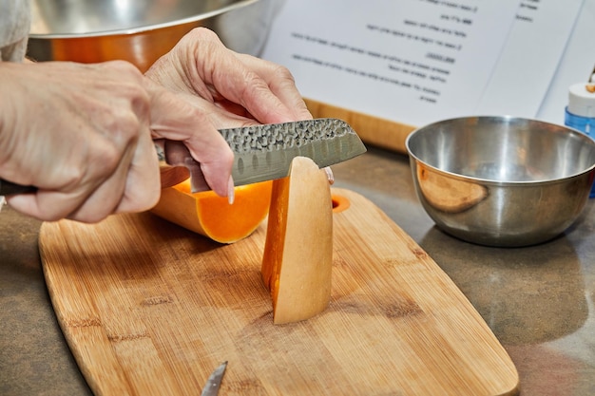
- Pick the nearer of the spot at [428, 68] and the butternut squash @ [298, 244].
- The butternut squash @ [298, 244]
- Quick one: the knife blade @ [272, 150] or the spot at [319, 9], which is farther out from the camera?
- The spot at [319, 9]
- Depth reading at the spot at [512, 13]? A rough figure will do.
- 1069 mm
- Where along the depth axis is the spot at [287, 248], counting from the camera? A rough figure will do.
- 806 mm
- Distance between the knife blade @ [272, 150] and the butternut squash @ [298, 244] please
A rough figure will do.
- 65 mm
